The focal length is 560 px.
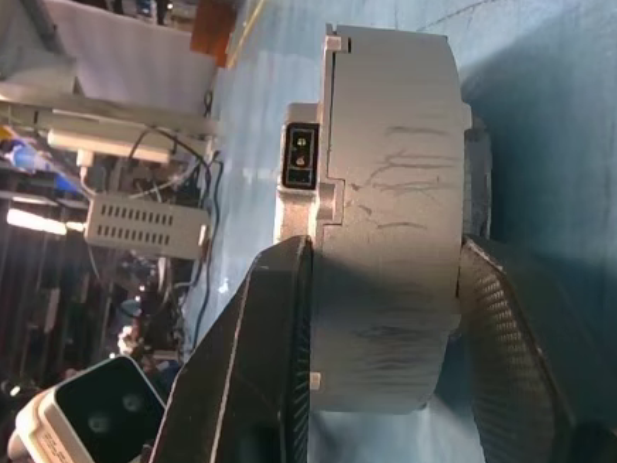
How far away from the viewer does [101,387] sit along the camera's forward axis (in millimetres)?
236

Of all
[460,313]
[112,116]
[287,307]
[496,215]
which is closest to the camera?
[287,307]

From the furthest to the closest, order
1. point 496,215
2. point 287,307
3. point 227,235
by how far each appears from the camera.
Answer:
point 227,235, point 496,215, point 287,307

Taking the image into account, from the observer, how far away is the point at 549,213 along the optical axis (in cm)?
11.4

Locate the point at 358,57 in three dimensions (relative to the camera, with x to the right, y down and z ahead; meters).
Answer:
(0.010, -0.034, 0.106)

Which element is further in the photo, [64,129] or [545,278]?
[64,129]

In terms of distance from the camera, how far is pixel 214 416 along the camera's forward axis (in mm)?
64

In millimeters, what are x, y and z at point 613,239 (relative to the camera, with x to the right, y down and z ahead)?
(54, 2, 97)

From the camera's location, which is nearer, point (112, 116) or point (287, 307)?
point (287, 307)

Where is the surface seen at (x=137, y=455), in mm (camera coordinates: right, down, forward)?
(-68, 89, 230)

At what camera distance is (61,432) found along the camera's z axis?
222 mm

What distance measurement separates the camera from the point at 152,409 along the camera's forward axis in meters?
0.239

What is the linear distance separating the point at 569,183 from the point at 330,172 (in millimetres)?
50

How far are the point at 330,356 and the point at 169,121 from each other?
0.856 metres

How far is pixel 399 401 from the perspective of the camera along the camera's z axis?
11.7 cm

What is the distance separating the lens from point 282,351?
0.227 feet

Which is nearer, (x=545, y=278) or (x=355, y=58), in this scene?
(x=545, y=278)

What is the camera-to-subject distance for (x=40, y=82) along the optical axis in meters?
0.878

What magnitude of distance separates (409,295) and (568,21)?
7.1 cm

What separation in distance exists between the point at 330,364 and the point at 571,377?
52 mm

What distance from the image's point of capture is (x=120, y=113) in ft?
2.922

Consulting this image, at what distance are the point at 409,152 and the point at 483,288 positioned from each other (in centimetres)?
2.7

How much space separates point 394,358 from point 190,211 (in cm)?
72.8
